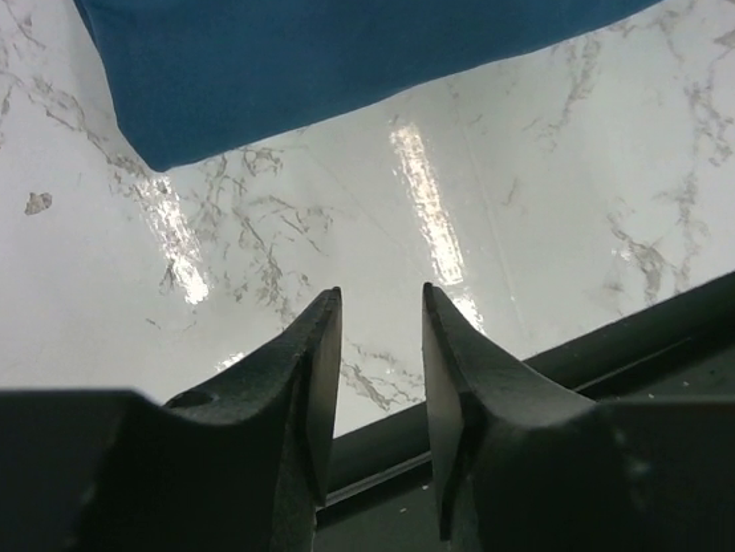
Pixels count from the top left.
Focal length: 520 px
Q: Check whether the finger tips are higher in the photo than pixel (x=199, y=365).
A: Yes.
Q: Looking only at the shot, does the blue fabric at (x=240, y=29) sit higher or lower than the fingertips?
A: In the shot, the blue fabric at (x=240, y=29) appears higher than the fingertips.
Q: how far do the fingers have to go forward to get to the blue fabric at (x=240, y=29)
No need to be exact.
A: The remaining forward travel before the fingers are even with the blue fabric at (x=240, y=29) is 0.09 m.
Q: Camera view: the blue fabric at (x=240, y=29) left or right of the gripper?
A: To bring the tool in line with the blue fabric at (x=240, y=29), nudge it left.
